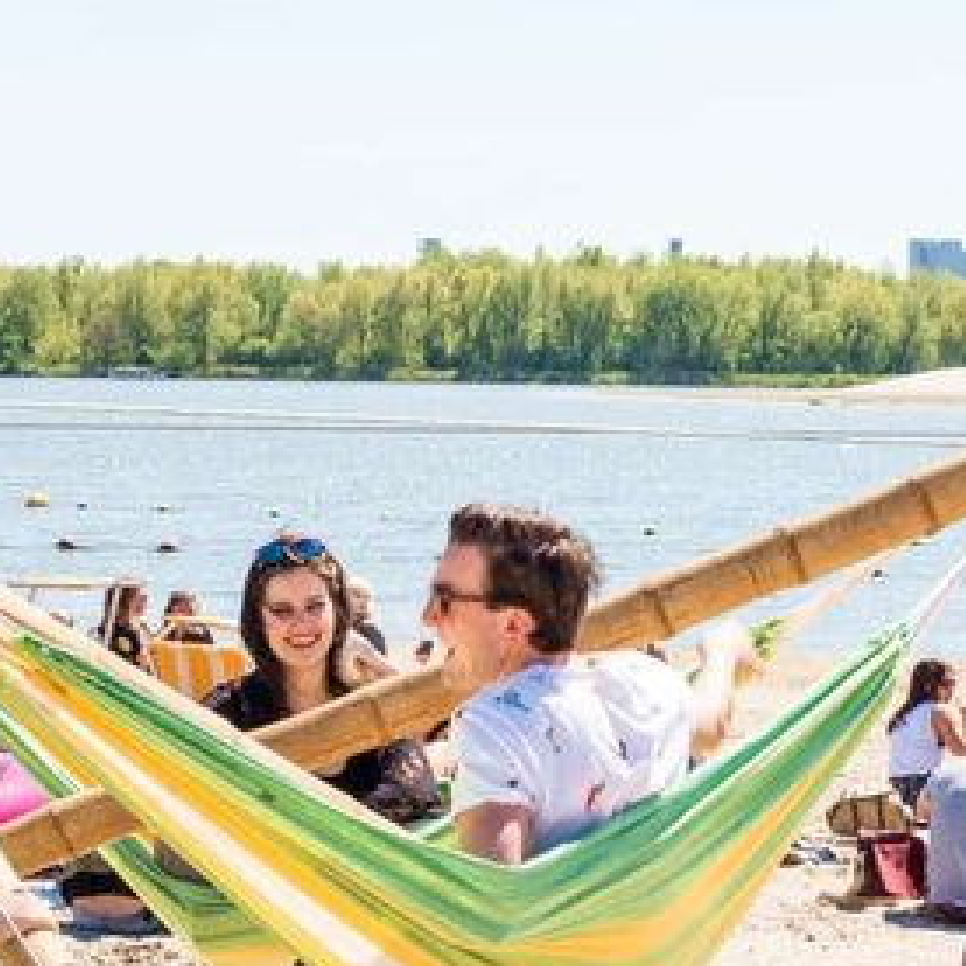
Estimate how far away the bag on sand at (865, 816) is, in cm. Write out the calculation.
Edges: (826, 823), (913, 812)
Physical size ~ 33.1 cm
Size in the image = sqrt((913 - 826)**2 + (823 - 812)**2) = 88 px
Focal length ~ 2550 px
Depth = focal length * physical size / size in the image = 2550 * 33.1 / 88 = 959.1 cm
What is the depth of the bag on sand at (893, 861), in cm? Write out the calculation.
Edges: (856, 864), (927, 864)
Physical size ~ 23.6 cm
Size in the image = 927 - 856 = 71 px
Depth = focal length * physical size / size in the image = 2550 * 23.6 / 71 = 847.6 cm
